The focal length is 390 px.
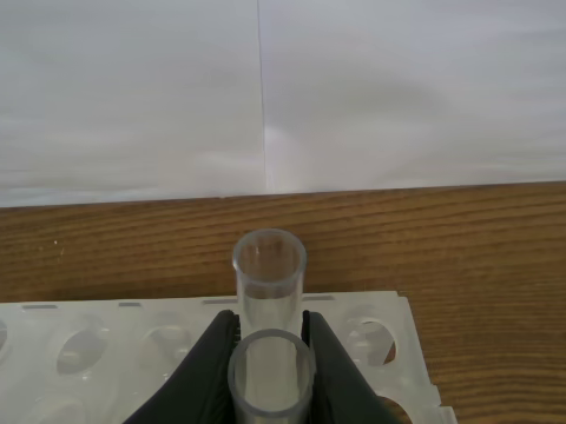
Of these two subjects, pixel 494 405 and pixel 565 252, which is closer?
pixel 494 405

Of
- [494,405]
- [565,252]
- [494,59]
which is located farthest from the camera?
[565,252]

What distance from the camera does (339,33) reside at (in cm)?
21.4

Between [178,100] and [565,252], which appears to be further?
[565,252]

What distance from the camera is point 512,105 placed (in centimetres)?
25.6

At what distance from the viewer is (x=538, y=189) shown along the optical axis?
0.300 meters

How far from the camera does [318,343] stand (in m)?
0.083

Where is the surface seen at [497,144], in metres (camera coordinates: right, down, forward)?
(0.151, -0.048, 0.278)

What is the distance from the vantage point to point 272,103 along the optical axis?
0.242 metres

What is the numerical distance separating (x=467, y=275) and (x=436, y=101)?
0.367ft

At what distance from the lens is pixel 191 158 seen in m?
0.269

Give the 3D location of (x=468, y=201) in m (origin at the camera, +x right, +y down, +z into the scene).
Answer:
(0.138, -0.007, 0.292)

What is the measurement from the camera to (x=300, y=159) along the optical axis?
277 mm

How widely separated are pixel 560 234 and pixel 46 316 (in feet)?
1.008

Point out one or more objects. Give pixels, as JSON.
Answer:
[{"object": "clear test tube", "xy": [271, 383]}]

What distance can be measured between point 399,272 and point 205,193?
15.0 centimetres

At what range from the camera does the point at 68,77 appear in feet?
0.724

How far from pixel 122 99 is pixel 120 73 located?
18 millimetres
